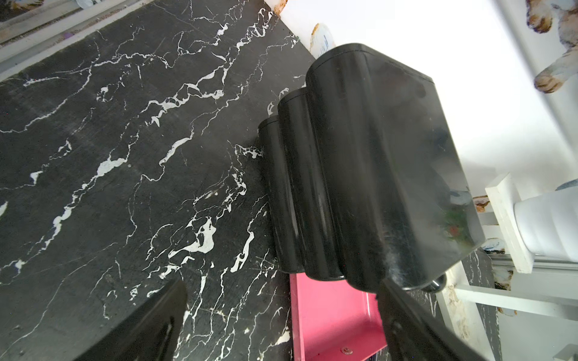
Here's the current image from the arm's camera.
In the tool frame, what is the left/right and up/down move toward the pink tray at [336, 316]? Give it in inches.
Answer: Right by 3.1in, down by 8.8in.
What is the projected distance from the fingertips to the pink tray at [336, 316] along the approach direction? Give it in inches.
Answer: About 4.7in.
